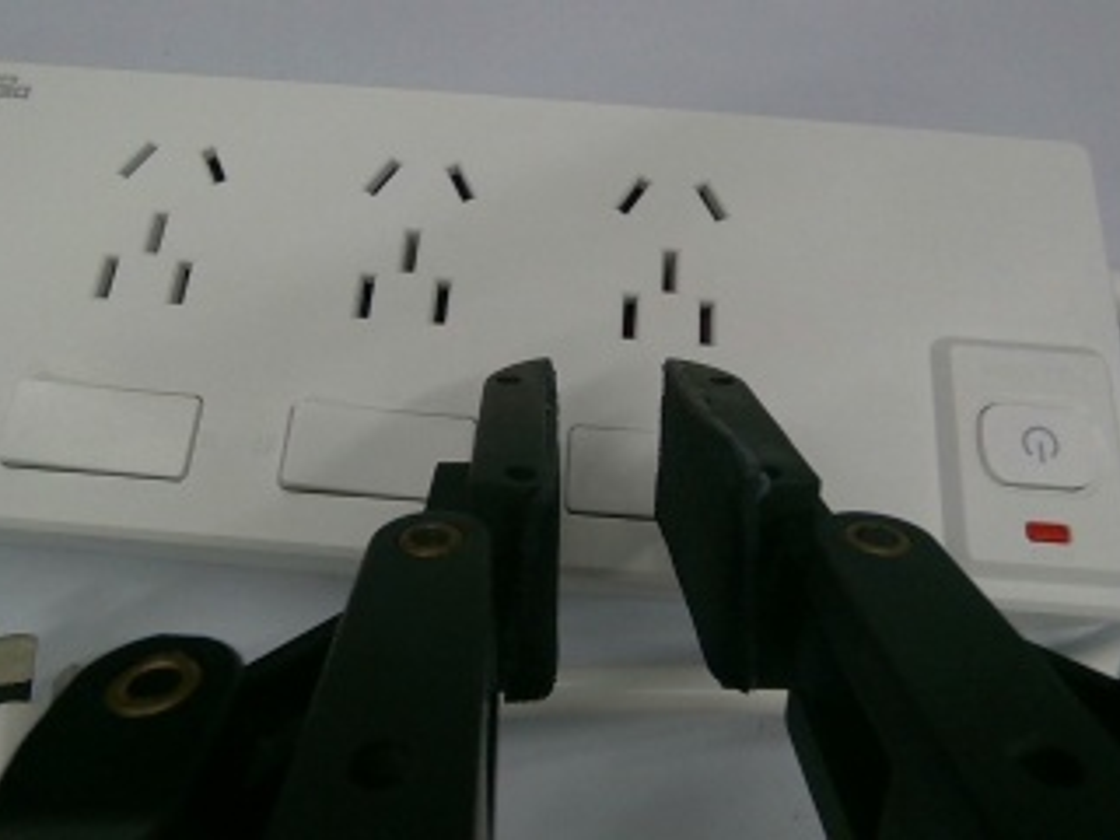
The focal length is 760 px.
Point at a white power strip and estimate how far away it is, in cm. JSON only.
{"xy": [215, 274], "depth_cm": 12.7}
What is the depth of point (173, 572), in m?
0.136
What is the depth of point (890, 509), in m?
0.116
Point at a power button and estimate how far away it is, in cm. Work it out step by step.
Pixel: (1037, 439)
Endpoints: (981, 446), (1093, 446)
Apparent span = 1093 - 981 = 112 px
True span ≈ 1.8 cm
Depth = focal length · true span / apparent span = 760 · 1.8 / 112 = 12.2 cm
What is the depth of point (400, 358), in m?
0.123
